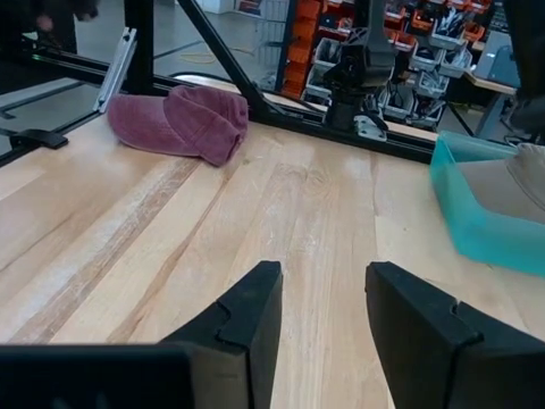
[request] What depth would a depth sensor at the camera report for the surface at (409, 178)? Reply in plain English.
[reply] Approximately 571 mm.
[request] Please tell me the depth of the surface at (101, 243) as seen from the camera. Reply in plain English.
[reply] It's about 342 mm away.
[request] Estimate how far from the lens the surface at (522, 252) is. Reply in plain English.
[reply] Around 400 mm.
[request] How far does the camera sit from the surface at (34, 360)? Reply in plain English.
[reply] Close to 37 mm.
